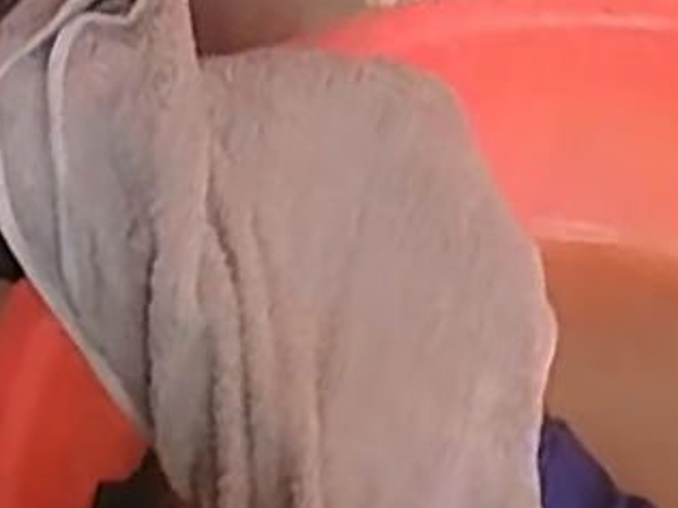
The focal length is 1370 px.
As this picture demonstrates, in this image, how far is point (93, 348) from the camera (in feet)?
1.662

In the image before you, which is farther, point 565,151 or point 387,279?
point 565,151

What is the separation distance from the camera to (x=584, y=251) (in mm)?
926

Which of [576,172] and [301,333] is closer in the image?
[301,333]

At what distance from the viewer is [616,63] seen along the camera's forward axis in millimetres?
864

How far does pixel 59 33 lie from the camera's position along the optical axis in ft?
1.509

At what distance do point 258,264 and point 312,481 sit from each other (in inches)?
3.21

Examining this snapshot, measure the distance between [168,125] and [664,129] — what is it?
19.17 inches

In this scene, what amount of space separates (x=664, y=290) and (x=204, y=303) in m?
0.509

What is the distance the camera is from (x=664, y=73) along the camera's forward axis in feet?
2.809

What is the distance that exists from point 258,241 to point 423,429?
0.095 m

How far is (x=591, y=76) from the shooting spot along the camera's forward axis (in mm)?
873

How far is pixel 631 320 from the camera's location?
0.911 meters

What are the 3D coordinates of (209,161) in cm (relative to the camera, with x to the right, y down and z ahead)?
(-4.4, -3.1, 46.5)

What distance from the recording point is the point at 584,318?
0.920m

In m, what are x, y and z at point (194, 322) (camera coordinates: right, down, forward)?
(-0.050, 0.024, 0.466)

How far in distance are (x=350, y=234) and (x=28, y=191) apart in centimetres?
11.4

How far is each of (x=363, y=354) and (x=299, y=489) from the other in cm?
5.4

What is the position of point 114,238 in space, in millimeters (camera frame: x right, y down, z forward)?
(-77, -5, 467)

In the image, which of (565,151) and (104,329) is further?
(565,151)

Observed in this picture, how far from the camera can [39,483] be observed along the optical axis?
603 mm
